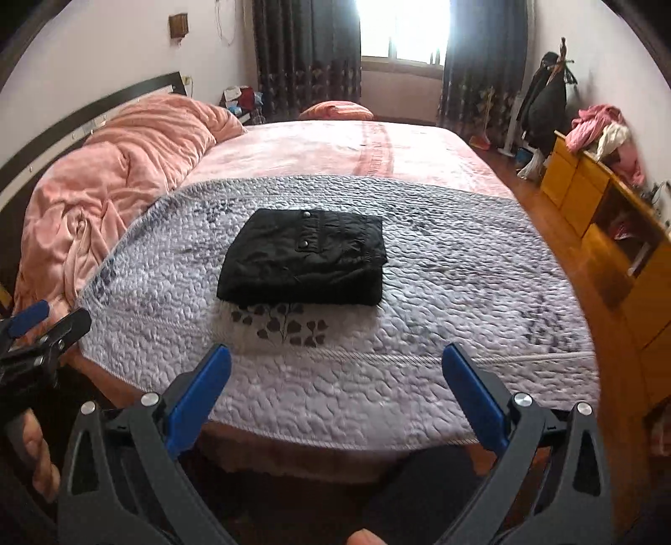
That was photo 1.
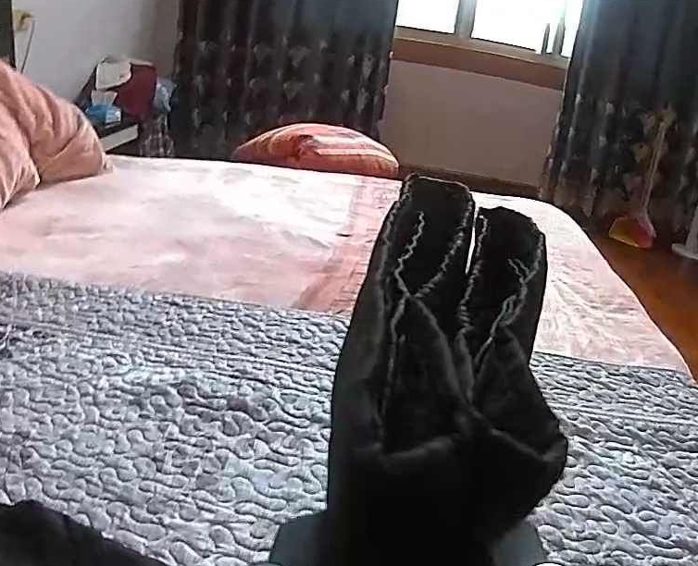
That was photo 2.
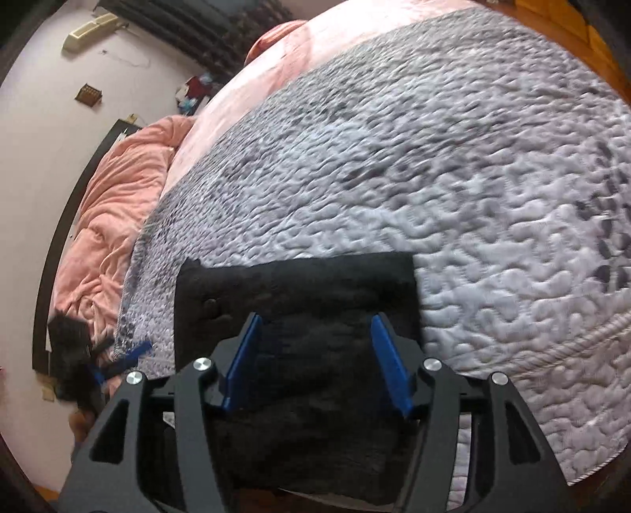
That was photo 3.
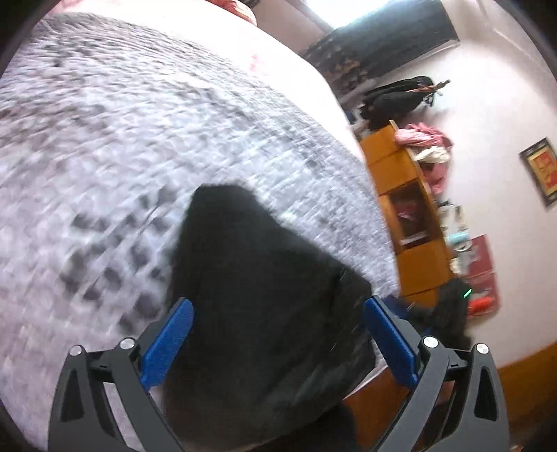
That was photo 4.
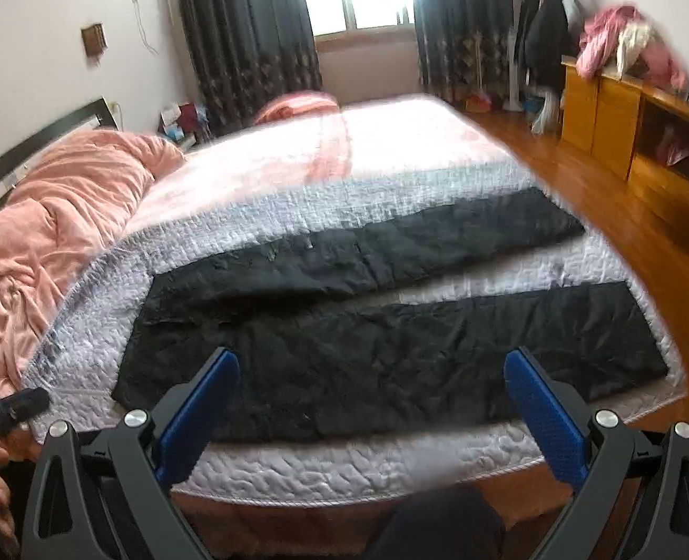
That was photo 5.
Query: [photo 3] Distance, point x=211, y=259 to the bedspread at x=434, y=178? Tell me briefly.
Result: I get 14.6 inches.
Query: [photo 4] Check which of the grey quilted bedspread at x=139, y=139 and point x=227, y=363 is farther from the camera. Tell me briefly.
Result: The grey quilted bedspread at x=139, y=139 sits farther back.
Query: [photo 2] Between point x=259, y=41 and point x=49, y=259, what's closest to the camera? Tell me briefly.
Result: Point x=49, y=259.
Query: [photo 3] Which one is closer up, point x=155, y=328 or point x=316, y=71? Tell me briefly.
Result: Closer: point x=316, y=71
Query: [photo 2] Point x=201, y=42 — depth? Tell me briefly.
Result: Point x=201, y=42 sits about 122.5 inches away.
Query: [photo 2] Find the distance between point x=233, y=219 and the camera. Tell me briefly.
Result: Around 49.6 inches.
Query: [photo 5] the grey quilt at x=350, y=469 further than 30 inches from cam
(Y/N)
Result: N
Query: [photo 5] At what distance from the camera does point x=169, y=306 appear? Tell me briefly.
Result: Looks like 23.7 inches.
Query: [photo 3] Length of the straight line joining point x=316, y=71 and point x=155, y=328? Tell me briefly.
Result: Around 28.8 inches.
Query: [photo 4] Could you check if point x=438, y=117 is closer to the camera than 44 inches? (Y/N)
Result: N
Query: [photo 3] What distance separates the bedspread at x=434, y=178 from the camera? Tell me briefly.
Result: Around 7.8 inches.
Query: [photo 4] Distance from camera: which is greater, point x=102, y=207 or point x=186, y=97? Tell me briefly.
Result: Point x=186, y=97 is more distant.
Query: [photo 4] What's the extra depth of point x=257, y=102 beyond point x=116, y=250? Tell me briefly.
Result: 10.2 inches.
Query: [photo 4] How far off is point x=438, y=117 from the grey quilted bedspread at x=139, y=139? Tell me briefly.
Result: Just about 124.0 inches.
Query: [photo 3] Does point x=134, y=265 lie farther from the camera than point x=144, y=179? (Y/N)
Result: N
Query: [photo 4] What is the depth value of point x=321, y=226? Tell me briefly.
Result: Somewhere near 16.6 inches.
